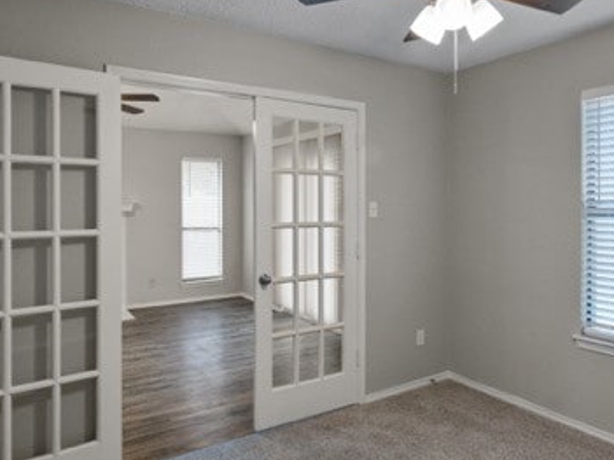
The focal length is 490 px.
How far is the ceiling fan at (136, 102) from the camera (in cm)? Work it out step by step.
Edges: (120, 100), (160, 100)
True size ≈ 34.6 cm
Size in the image = 160 - 120 = 40 px
Depth = focal length × true size / size in the image = 490 × 34.6 / 40 = 423.9 cm
